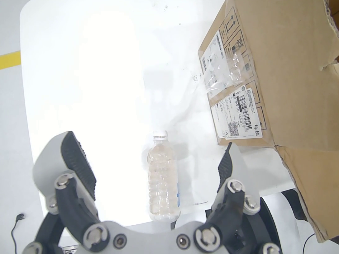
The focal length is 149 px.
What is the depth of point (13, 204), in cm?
90.1
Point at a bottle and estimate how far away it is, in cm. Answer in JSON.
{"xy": [163, 182], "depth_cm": 31.2}
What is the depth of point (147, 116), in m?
0.347
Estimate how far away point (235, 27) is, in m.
0.208
